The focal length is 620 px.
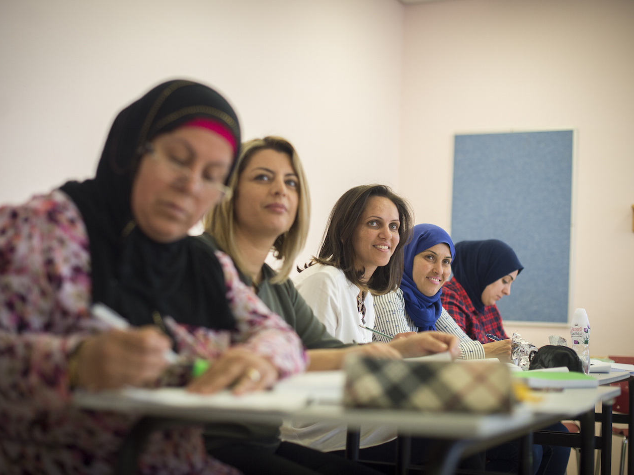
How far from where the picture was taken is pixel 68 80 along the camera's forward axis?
7.96ft

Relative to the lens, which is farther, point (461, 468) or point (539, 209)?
point (539, 209)

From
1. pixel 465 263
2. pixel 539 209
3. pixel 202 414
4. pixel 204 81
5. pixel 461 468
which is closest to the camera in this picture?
pixel 202 414

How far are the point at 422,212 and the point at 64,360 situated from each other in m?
4.68

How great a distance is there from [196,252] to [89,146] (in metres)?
1.59

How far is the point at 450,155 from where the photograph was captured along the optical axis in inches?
208

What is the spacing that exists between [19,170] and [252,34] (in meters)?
1.68

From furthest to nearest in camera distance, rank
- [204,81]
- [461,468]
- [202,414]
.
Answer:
[204,81] > [461,468] > [202,414]

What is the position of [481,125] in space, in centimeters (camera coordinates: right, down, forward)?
(137, -93, 520)

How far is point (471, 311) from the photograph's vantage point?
3.63m

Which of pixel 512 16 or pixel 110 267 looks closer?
pixel 110 267

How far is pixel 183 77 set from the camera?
306cm

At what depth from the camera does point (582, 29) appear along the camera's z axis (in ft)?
16.3

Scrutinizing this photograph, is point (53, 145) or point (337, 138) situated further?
point (337, 138)

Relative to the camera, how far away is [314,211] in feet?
13.4

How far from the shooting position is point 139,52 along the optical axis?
2.75 metres

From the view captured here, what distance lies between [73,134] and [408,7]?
390 cm

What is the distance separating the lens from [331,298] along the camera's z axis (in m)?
2.19

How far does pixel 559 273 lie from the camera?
4.82m

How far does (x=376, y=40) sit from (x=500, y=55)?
1064 millimetres

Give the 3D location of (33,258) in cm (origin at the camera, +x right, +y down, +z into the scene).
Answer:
(-40, 3, 86)

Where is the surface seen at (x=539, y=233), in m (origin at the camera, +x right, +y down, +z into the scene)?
(1.75, -0.03, 4.91)

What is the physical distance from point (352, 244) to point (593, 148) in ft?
10.2
